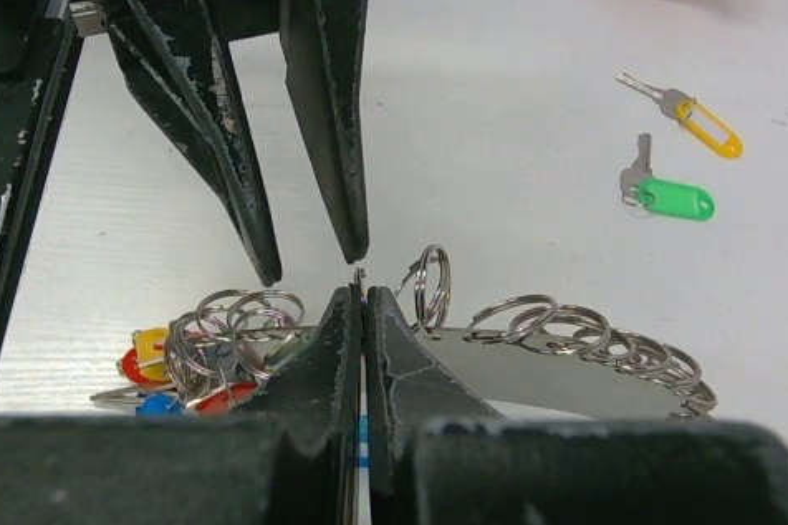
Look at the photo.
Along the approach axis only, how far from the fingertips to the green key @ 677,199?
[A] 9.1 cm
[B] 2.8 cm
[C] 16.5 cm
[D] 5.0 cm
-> [C]
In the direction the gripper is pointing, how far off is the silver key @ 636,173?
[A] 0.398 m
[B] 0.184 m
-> [B]
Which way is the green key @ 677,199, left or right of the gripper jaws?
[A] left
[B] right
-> [B]
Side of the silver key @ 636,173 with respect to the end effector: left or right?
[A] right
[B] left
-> [A]
